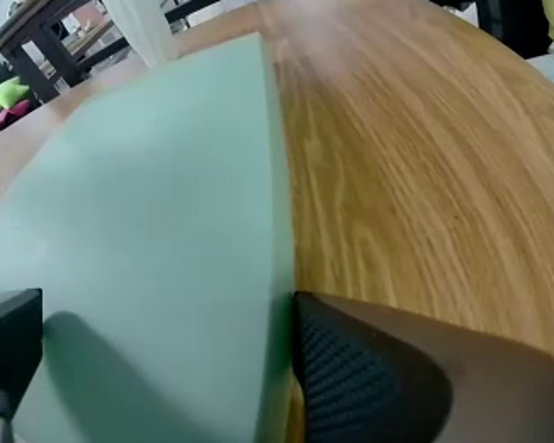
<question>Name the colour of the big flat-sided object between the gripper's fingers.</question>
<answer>It is a pale mint green.</answer>
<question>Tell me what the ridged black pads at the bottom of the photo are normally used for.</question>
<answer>They are gripper fingertips, normally used for grasping and holding objects.</answer>
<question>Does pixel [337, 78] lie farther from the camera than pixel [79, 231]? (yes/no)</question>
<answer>yes</answer>
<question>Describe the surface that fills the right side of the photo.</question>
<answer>It is a brown tabletop with a visible wood grain and a curved edge.</answer>
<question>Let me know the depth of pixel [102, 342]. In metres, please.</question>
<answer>0.072</answer>
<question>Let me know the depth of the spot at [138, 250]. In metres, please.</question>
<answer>0.091</answer>
